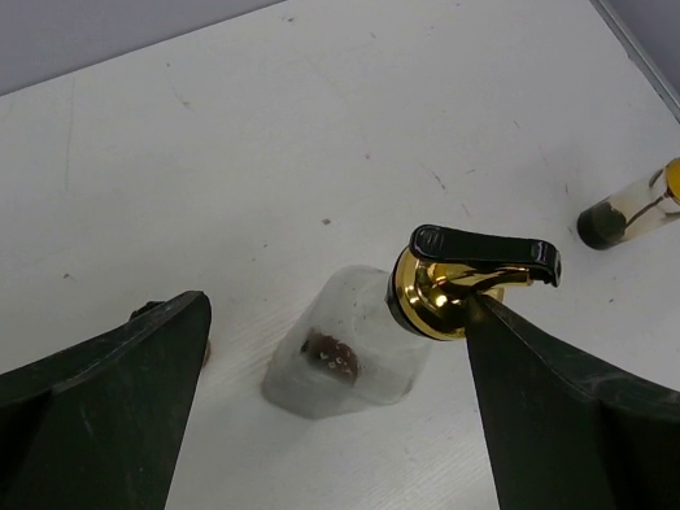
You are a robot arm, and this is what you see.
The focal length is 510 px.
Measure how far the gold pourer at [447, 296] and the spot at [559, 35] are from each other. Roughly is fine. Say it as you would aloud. fifty centimetres
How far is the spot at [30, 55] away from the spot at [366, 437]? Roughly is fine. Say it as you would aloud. forty centimetres
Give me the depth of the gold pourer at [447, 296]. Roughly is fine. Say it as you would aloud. fifteen centimetres
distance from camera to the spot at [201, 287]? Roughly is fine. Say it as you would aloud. forty-one centimetres
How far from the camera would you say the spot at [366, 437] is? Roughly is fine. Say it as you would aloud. thirty-nine centimetres
